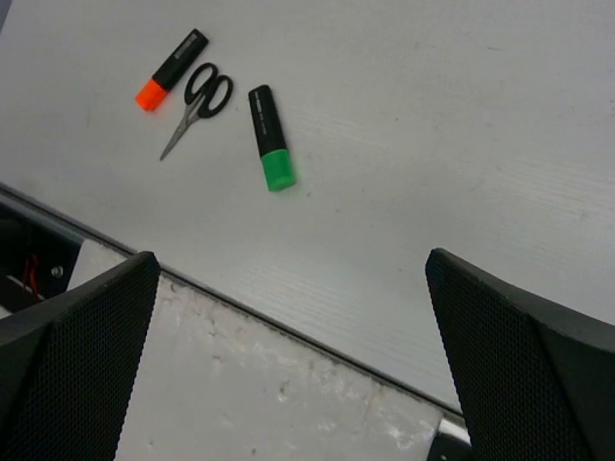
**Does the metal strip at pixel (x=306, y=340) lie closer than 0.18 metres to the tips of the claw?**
No

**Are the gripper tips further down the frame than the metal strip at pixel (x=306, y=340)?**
No

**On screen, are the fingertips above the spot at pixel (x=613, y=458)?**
Yes

